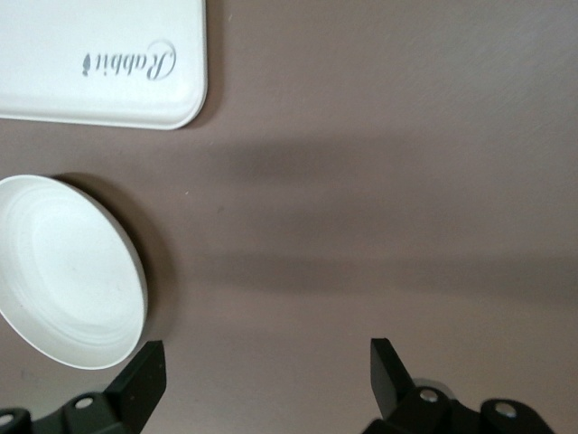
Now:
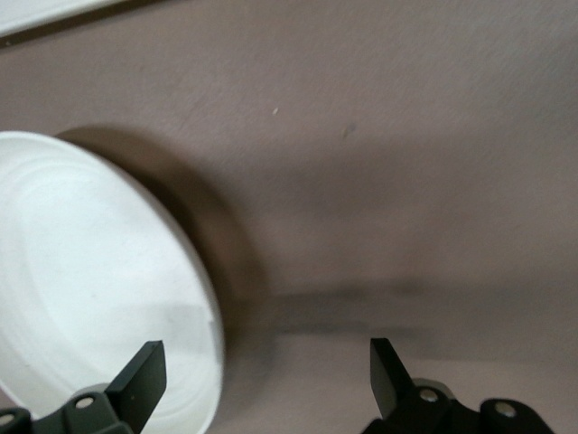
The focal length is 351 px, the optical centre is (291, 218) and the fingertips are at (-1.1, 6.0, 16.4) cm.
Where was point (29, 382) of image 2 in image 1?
[21, 316]
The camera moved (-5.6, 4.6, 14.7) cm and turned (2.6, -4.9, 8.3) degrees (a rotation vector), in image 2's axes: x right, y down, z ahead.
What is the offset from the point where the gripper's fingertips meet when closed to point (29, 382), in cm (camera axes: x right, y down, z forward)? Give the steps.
Same point in image 1: (21, 316)
Lens distortion: small
Without the rotation = (21, 316) rotated by (-2.6, 4.9, -8.3) degrees = (79, 362)
Parallax in x = 79 − 29 = 50 px
Pixels from centre = 79 − 291 = -212 px
Depth = (focal length × move right − pixels from centre × move ahead) / parallax = (351 × (-5.6) − (-212) × 14.7) / 50 = (-1965.6 − (-3116.4)) / 50 = 1150.8 / 50 = 23.0 cm
Right of the camera ≈ -17.4 cm
Down from the camera ≈ 10.9 cm
From the fingertips = (right, down, depth) − fingertips = (-17.4, 10.9, 23.0) − (-1.1, 6.0, 16.4) = (-16.3, 4.9, 6.6) cm
If I closed now, would that point be between the fingertips? no
